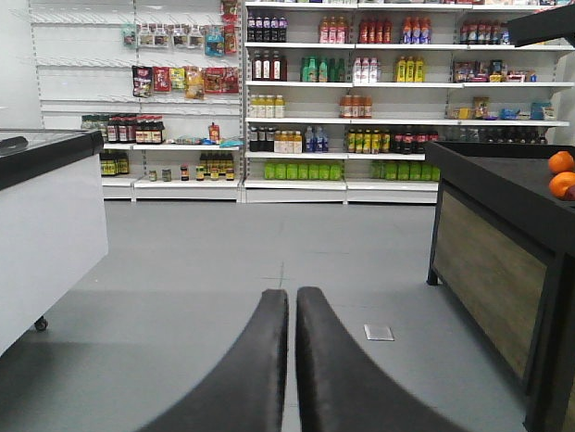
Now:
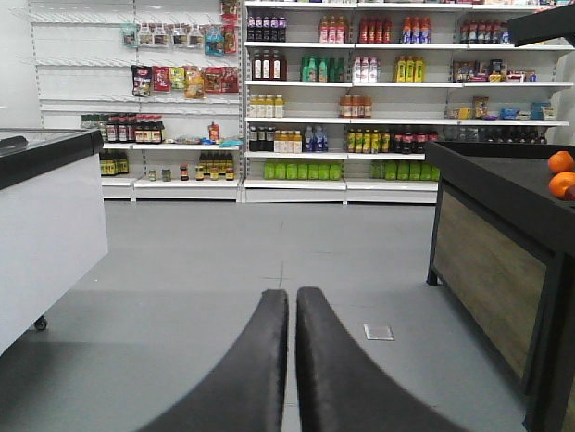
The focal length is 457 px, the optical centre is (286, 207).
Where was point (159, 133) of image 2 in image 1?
[159, 133]
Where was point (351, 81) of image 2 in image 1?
[351, 81]
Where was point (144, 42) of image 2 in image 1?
[145, 42]
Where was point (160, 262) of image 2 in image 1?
[160, 263]
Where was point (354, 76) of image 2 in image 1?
[354, 76]
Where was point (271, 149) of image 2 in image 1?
[272, 149]
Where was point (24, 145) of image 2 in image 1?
[25, 145]
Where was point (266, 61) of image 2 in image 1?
[266, 62]
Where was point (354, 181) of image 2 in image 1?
[354, 181]
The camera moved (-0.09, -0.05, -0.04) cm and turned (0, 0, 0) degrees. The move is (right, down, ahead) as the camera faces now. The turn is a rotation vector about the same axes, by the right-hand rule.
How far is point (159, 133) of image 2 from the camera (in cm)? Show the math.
Match in image 1: (159, 133)
Lens distortion: small
With the camera's turn undone = (159, 133) rotated by (0, 0, 0) degrees = (159, 133)
Parallax in x = 159 - 159 = 0 px, too small to triangulate
Estimated depth ≈ 392.5 cm
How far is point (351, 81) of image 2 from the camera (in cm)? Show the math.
Match in image 1: (351, 81)
Lens distortion: small
With the camera's turn undone = (351, 81) rotated by (0, 0, 0) degrees = (351, 81)
Parallax in x = 351 - 351 = 0 px, too small to triangulate
Estimated depth ≈ 398.0 cm
